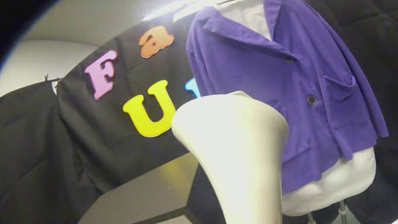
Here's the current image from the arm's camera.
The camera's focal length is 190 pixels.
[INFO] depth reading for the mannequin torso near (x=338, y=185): 0.35m
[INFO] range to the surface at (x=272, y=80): 0.42m
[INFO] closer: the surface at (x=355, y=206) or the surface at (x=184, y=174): the surface at (x=184, y=174)
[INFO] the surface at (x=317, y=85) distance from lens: 0.38m
